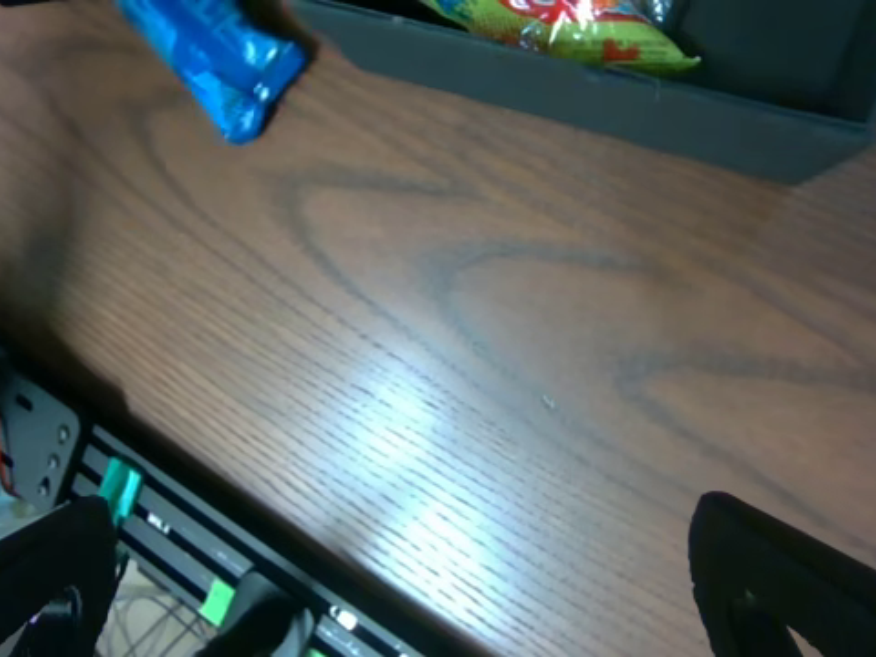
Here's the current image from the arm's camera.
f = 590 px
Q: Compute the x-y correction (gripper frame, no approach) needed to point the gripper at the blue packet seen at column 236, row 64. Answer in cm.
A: 8.5 cm to the left, 6.7 cm up
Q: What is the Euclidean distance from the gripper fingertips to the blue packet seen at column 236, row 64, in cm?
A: About 28.8 cm
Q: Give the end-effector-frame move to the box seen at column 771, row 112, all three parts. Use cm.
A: 11.0 cm to the right, 5.7 cm up, 11.2 cm forward
